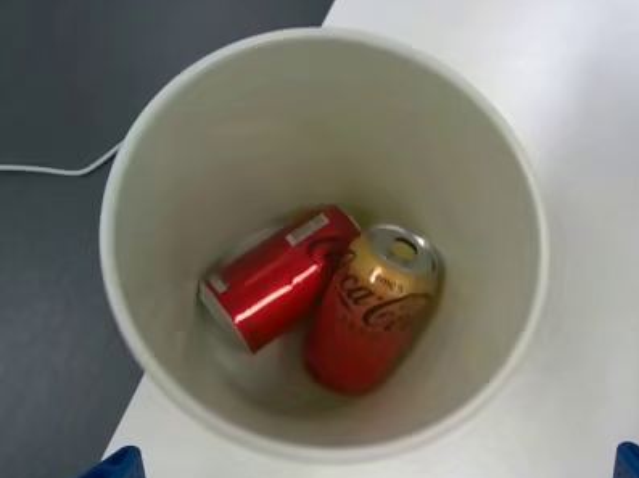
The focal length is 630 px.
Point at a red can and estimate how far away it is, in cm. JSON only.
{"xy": [272, 284], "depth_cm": 43.5}
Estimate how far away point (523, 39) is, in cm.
63.4
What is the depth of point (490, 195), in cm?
36.3
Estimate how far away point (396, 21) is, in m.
0.609
